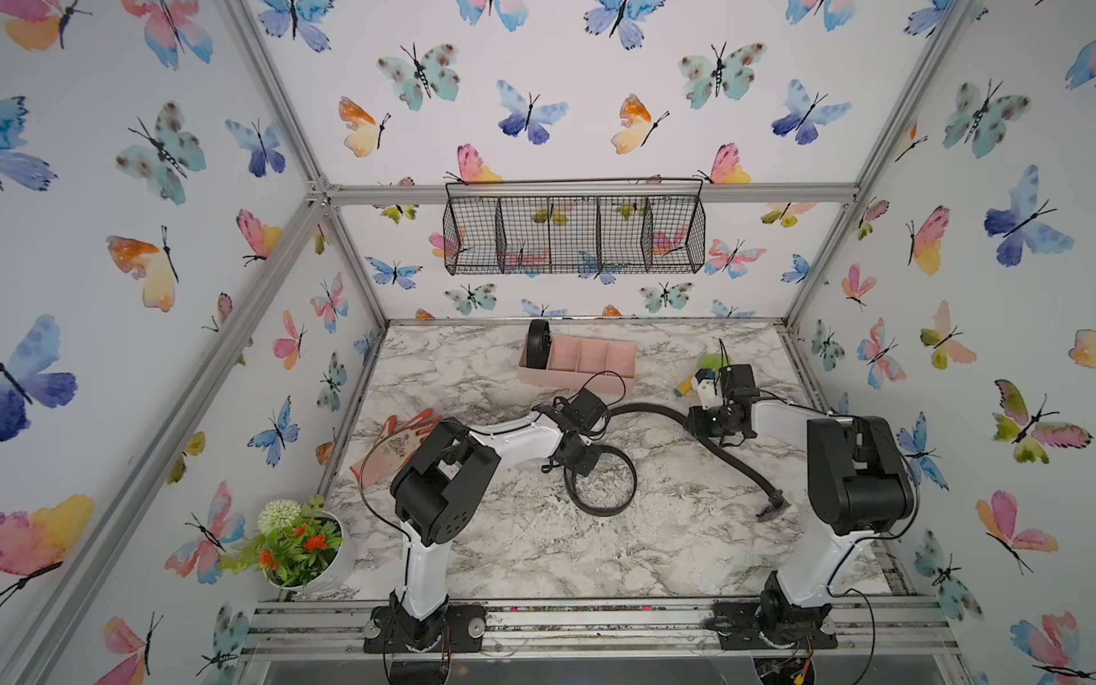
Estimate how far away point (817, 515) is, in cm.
54.0
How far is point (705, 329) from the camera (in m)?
1.223
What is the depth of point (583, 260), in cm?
112.7
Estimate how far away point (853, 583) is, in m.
0.805
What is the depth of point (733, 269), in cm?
115.6
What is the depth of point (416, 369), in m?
1.134
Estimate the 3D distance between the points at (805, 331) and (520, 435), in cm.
98.6
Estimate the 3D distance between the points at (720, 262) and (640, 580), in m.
0.797
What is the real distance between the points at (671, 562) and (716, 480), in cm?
20.8
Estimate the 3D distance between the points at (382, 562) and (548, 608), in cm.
33.1
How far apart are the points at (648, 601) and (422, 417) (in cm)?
61.8
